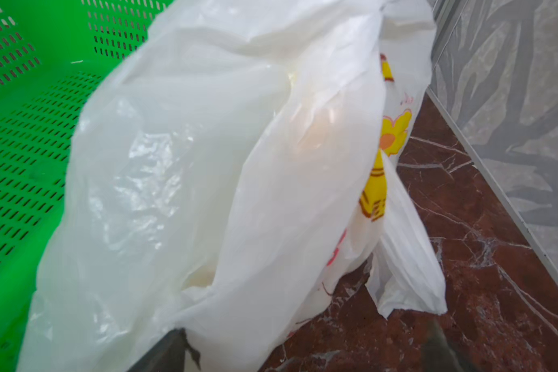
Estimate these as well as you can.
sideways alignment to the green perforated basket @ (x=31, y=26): left: 29.4 centimetres
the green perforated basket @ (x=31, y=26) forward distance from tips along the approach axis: 26.9 centimetres
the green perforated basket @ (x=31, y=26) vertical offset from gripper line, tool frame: up: 10.0 centimetres
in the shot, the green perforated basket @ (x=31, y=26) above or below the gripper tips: above
